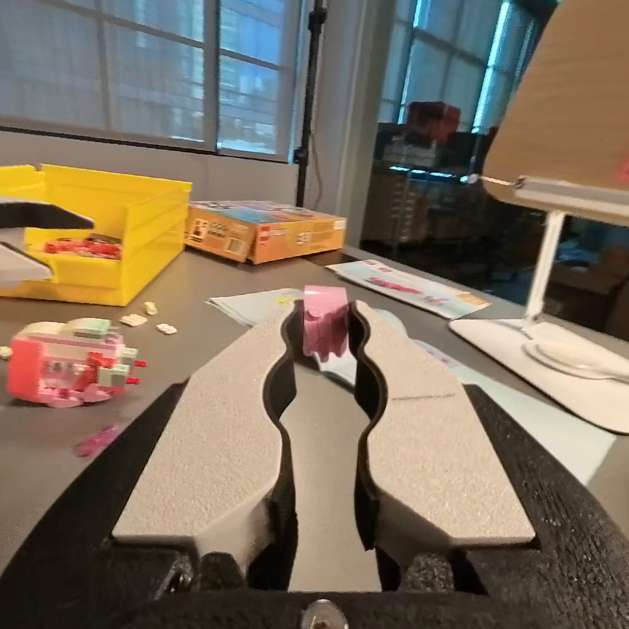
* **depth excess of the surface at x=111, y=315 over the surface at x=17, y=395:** 15.3 cm
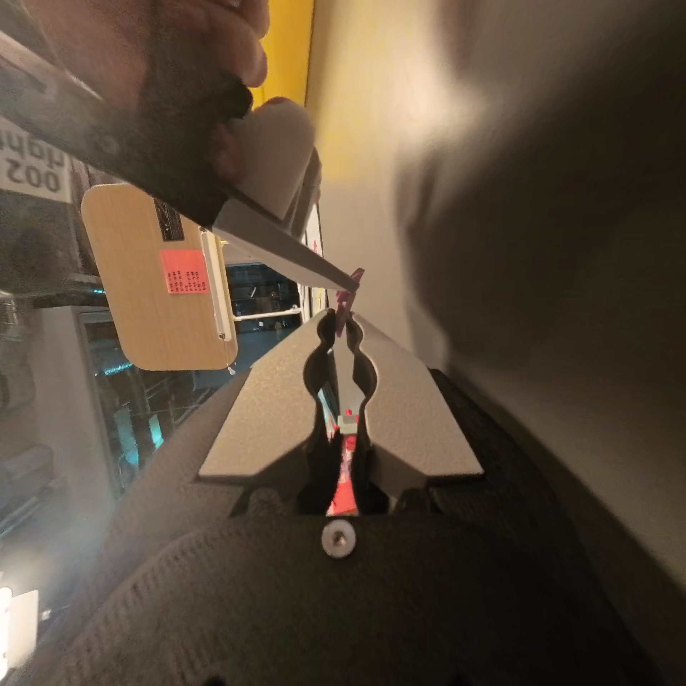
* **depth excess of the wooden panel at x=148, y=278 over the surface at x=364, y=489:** 42.3 cm
